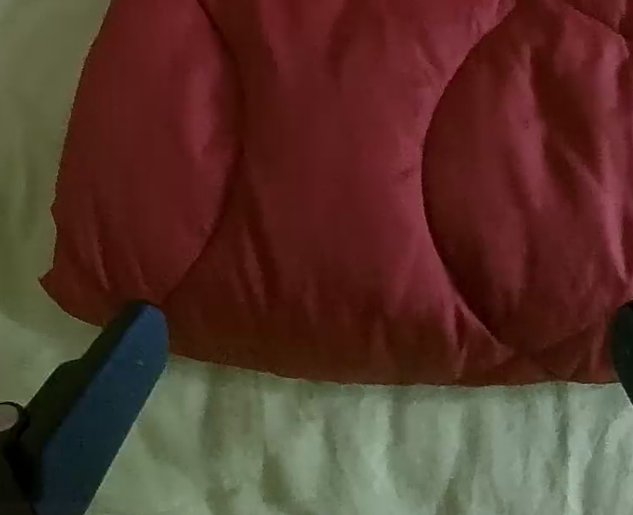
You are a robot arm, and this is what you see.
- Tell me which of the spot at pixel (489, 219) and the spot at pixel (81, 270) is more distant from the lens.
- The spot at pixel (81, 270)
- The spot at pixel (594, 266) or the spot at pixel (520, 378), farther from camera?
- The spot at pixel (520, 378)
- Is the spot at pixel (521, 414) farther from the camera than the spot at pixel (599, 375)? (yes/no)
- Yes
